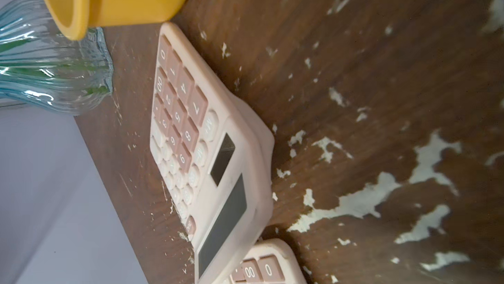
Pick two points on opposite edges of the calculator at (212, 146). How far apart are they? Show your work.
Real span ≈ 13.7 cm
Opposite edges: (173, 23), (246, 253)
Span in pixels = √((246 - 173)² + (253 - 23)²) = 241 px
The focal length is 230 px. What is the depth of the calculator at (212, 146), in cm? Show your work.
Depth = focal length · real span / span in pixels = 230 · 13.7 / 241 = 13.1 cm
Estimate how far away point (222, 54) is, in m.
0.14
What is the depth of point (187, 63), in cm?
13.7
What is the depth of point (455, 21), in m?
0.07
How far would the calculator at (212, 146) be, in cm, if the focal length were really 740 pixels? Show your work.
Depth = focal length · real span / span in pixels = 740 · 13.7 / 241 = 42.1 cm
